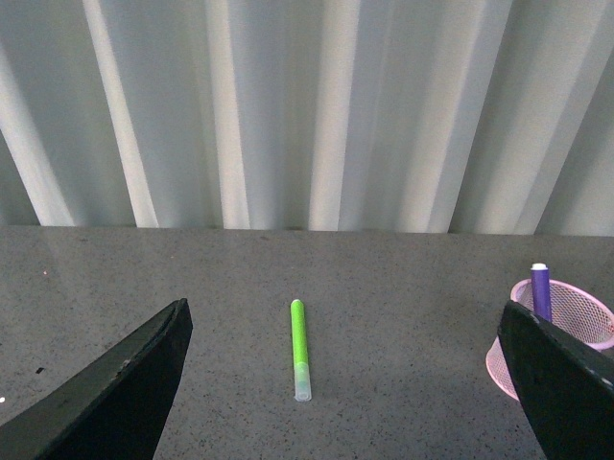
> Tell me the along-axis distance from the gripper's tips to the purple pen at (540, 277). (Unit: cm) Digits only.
23.3
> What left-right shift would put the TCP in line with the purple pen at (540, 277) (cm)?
right by 22.7
